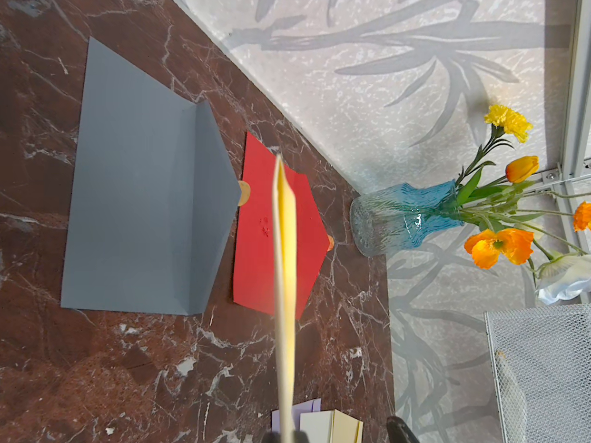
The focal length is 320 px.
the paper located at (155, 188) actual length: 21.9 cm
